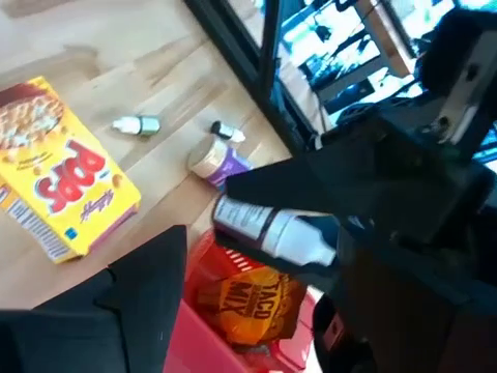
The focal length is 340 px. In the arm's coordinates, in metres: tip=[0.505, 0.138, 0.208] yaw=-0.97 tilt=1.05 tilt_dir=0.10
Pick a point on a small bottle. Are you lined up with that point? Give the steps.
Small bottle: pixel (266, 227)
Going straight down, the gripper lands at: (67, 312)
Gap right in the picture ~ 0.010 m
Gap up in the picture ~ 0.010 m
Picture right, in the arm's axes = (cos(yaw), sin(yaw)) = (cos(-0.97), sin(-0.97)) = (0.565, -0.825)
Picture up, in the arm's axes = (-sin(yaw), cos(yaw)) = (0.825, 0.565)
Move = gap right * picture right + gap up * picture up = 0.010 * (0.565, -0.825) + 0.010 * (0.825, 0.565) = (0.014, -0.003) m
Target = tip + move = (0.505, 0.138) + (0.014, -0.003) = (0.519, 0.135) m
Length of the move = sqrt(0.014**2 + (-0.003)**2) = 0.014 m
Lined up (within 0.02 m)? 0.014 < 0.02, so yes
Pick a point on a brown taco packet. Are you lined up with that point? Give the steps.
Brown taco packet: pixel (247, 305)
Going straight down, the gripper lands at: (67, 312)
Gap right in the picture ~ 0.133 m
Gap up in the picture ~ 0.013 m
Picture right, in the arm's axes = (cos(yaw), sin(yaw)) = (cos(-0.97), sin(-0.97)) = (0.565, -0.825)
Picture up, in the arm's axes = (-sin(yaw), cos(yaw)) = (0.825, 0.565)
Move = gap right * picture right + gap up * picture up = 0.133 * (0.565, -0.825) + 0.013 * (0.825, 0.565) = (0.086, -0.102) m
Target = tip + move = (0.505, 0.138) + (0.086, -0.102) = (0.591, 0.036) m
Length of the move = sqrt(0.086**2 + (-0.102)**2) = 0.133 m
Lined up (within 0.02 m)? 0.133 >= 0.02, so no
